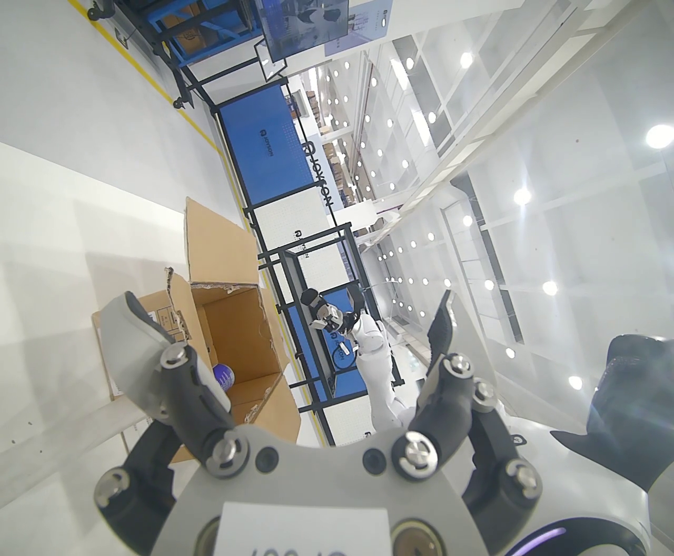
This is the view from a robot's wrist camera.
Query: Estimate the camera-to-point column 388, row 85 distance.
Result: About 15.6 feet from the camera.
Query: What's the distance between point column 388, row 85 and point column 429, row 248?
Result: That's roughly 11.6 feet.
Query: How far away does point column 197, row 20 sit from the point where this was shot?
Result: Looks like 6.5 feet.
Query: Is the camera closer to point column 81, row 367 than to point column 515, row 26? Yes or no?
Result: Yes.
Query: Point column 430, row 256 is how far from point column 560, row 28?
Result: About 14.2 feet, straight-line.
